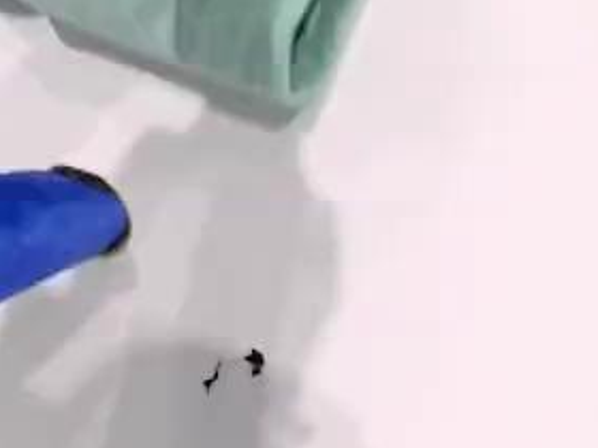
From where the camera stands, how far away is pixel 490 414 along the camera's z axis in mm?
114

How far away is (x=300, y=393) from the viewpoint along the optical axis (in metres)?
0.123

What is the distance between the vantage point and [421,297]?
119 mm

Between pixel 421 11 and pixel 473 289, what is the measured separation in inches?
1.66

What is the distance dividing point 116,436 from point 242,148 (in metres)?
0.051

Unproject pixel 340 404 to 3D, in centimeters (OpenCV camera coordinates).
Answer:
(0.5, 2.6, 12.0)

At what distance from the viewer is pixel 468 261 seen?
0.117 m

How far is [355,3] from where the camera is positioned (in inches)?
5.17

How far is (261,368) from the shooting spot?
12.7 cm

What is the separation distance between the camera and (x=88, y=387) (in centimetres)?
13.7

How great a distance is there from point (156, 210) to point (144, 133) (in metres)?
0.014

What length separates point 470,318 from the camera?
0.381ft

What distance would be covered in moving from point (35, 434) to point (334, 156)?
67mm

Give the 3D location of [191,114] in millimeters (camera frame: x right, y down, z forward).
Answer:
(-16, -18, 137)

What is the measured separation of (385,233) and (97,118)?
0.173 feet

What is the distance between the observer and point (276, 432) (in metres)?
0.123

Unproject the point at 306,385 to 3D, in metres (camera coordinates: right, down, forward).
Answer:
(0.001, 0.024, 0.123)

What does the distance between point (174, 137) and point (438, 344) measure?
5.2 cm
